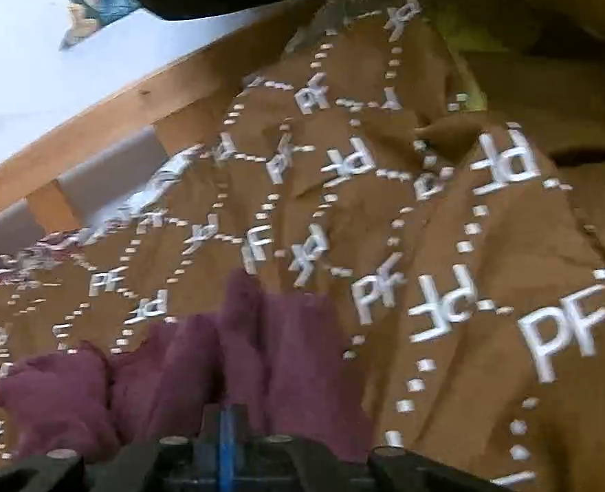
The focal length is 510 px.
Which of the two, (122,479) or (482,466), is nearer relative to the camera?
(122,479)

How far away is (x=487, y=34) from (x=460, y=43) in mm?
27

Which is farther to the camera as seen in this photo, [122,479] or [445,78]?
[445,78]

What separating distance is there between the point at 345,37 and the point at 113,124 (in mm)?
316

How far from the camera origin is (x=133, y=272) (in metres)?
0.413

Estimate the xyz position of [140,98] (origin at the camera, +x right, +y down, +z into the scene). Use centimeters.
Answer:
(-18.0, -17.3, 55.0)

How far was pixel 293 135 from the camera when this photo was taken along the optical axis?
36.4cm

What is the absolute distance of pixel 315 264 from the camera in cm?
29.0

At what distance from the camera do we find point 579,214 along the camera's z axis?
18.9 cm

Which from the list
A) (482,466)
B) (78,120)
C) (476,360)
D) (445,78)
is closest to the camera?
(482,466)

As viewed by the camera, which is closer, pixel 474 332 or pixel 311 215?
pixel 474 332

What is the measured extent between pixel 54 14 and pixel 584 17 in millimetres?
587

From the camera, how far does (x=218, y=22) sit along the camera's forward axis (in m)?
0.589

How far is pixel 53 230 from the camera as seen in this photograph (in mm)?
586

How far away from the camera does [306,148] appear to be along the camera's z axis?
0.339 metres

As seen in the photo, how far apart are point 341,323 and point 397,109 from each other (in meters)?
0.146

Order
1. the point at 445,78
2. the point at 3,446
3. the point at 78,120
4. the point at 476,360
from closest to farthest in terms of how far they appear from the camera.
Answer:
the point at 476,360 < the point at 445,78 < the point at 3,446 < the point at 78,120

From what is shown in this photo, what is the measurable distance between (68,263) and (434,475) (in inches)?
18.51

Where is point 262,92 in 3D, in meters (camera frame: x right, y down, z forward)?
(-0.031, -0.128, 0.413)

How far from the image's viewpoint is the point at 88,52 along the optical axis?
0.576 metres

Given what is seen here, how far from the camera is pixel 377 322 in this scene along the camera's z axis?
0.809 ft

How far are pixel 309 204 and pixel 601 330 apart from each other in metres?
0.208

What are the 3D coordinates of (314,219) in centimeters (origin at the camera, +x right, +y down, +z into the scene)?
(0.7, -1.6, 31.2)
